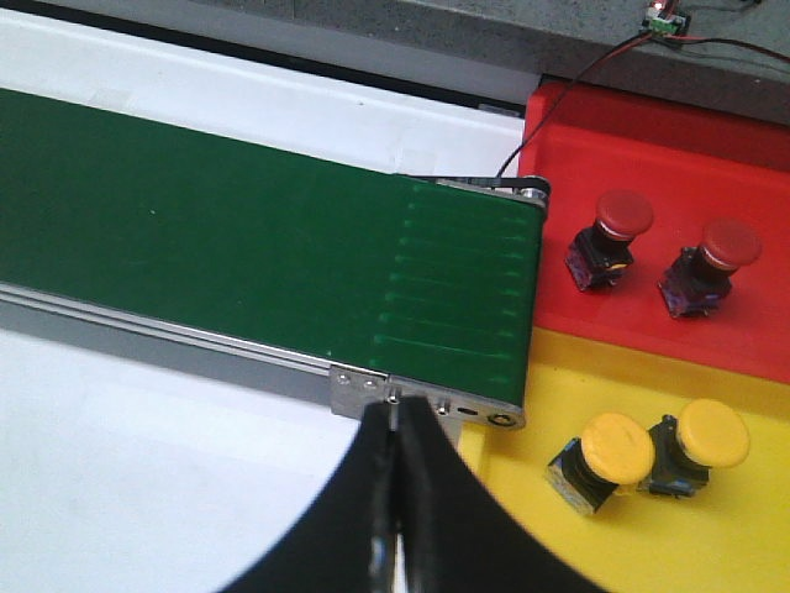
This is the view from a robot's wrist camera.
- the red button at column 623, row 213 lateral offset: right: 15.0 cm
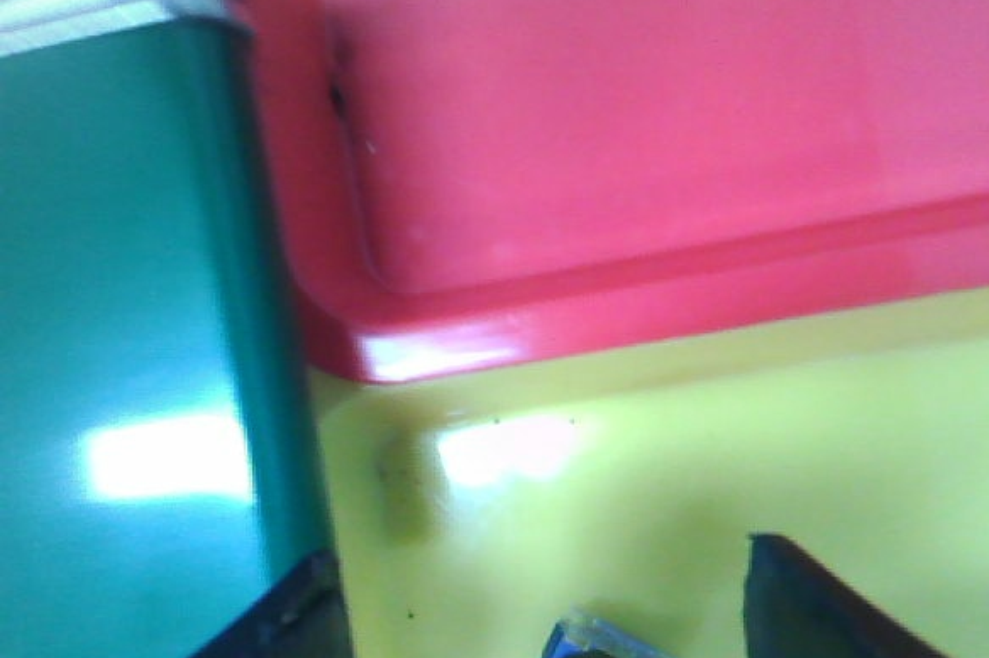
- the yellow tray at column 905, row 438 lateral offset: right: 9.4 cm
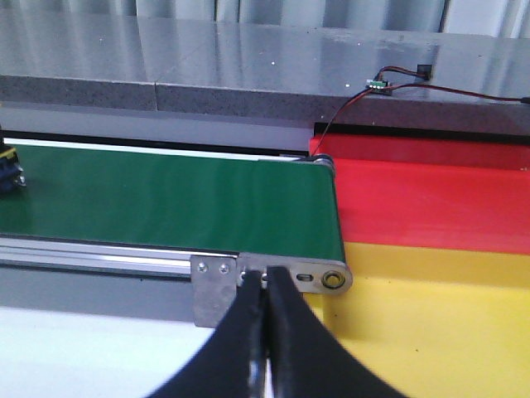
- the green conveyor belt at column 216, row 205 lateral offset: left: 4.3 cm
